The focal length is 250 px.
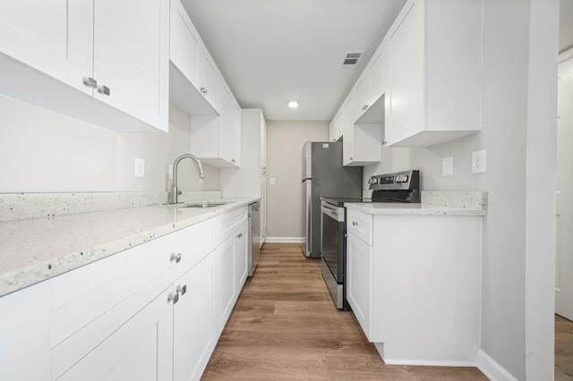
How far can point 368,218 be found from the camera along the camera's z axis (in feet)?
4.66

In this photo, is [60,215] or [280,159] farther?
[280,159]

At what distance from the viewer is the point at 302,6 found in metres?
1.70

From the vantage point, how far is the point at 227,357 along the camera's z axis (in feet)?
4.54

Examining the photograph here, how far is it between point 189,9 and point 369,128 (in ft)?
6.56

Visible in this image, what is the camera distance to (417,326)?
1.34m

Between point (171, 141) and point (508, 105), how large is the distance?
2.17 meters

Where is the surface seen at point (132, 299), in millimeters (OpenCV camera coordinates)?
(-397, 280, 634)

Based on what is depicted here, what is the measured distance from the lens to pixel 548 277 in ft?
3.46

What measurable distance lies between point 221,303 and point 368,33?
2264mm

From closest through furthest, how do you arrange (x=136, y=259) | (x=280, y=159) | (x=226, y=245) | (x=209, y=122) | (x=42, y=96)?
(x=136, y=259)
(x=42, y=96)
(x=226, y=245)
(x=209, y=122)
(x=280, y=159)

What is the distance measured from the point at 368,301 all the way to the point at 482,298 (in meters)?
0.59

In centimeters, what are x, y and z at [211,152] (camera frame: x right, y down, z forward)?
(-75, -38, 248)

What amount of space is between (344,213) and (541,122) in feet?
3.89

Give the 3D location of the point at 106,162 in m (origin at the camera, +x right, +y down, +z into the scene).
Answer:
(-0.95, -0.15, 1.31)

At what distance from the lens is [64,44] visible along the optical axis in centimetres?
75

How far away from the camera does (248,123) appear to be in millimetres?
3541

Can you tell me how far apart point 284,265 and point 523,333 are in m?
2.32

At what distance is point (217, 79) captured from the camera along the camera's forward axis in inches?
89.3

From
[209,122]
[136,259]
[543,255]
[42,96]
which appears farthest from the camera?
[209,122]

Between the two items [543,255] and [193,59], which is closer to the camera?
[543,255]

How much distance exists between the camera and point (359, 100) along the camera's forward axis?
249 centimetres

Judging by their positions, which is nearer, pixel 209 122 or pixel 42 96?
pixel 42 96
